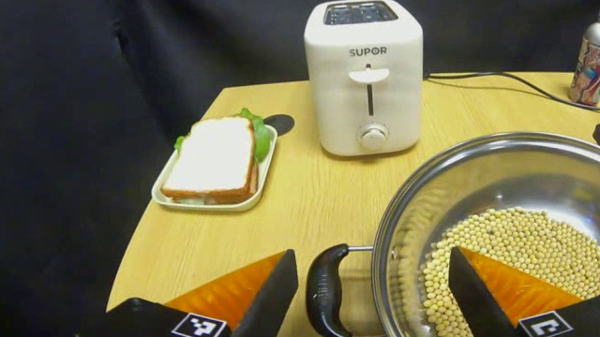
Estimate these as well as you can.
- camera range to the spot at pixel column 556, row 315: 0.058 m
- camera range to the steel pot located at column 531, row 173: 0.209 m
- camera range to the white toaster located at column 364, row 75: 0.241 m
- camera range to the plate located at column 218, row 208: 0.292 m
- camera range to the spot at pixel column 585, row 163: 0.174 m
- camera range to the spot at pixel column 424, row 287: 0.199 m
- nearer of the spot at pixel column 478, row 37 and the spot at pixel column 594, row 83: The spot at pixel column 594, row 83
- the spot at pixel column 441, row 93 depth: 0.414 m
